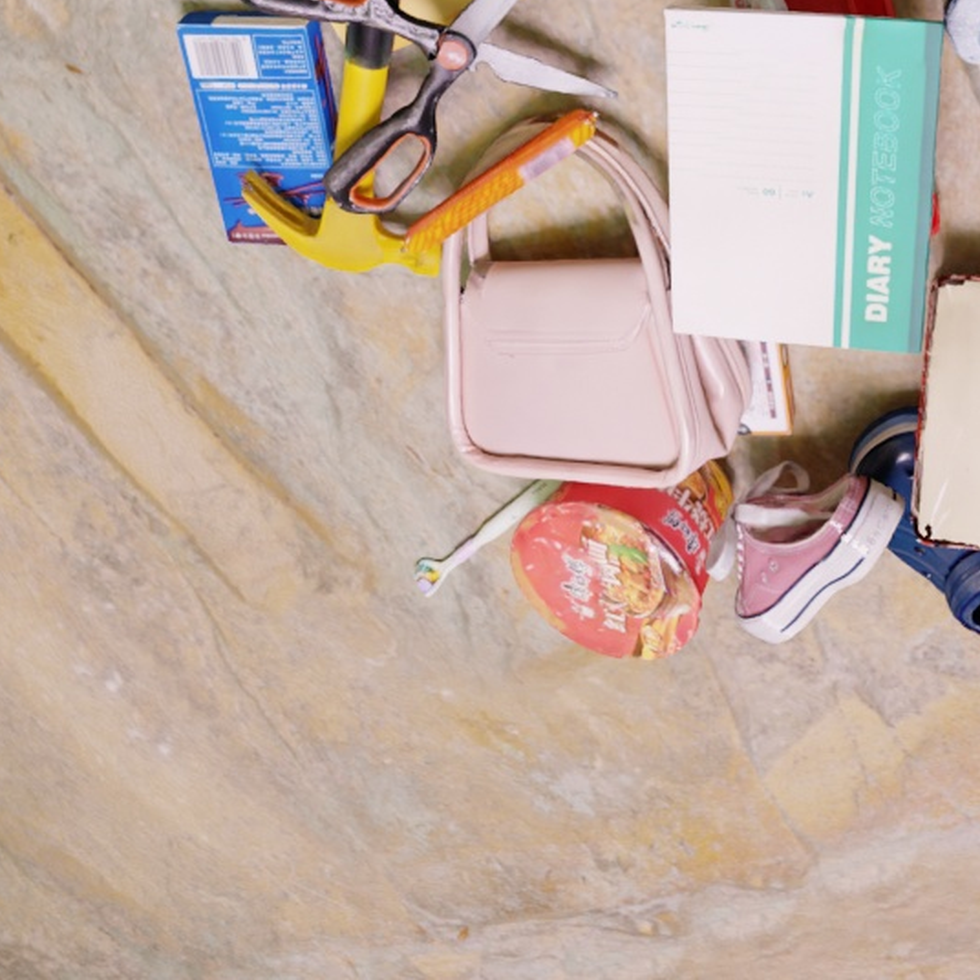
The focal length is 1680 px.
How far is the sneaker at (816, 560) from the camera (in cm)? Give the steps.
Edge pixels: (740, 622), (892, 492)
Real size parallel to the image plane ≈ 13.3 cm
Size in pixels = √((892 - 740)² + (622 - 492)²) = 200 px
Distance = focal length × real size / size in pixels = 1680 × 13.3 / 200 = 111.7 cm
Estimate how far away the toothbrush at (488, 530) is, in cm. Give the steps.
Edge pixels: (419, 591), (556, 479)
Real size parallel to the image plane ≈ 12.9 cm
Size in pixels = √((556 - 419)² + (591 - 479)²) = 177 px
Distance = focal length × real size / size in pixels = 1680 × 12.9 / 177 = 122.4 cm
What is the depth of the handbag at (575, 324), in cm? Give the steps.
Edge pixels: (599, 133), (599, 483)
Real size parallel to the image plane ≈ 22.4 cm
Size in pixels = 483 - 133 = 350 px
Distance = focal length × real size / size in pixels = 1680 × 22.4 / 350 = 107.5 cm
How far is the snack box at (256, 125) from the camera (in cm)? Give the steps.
Edge pixels: (234, 12), (279, 243)
Real size parallel to the image plane ≈ 15.1 cm
Size in pixels = √((279 - 234)² + (243 - 12)²) = 235 px
Distance = focal length × real size / size in pixels = 1680 × 15.1 / 235 = 107.9 cm
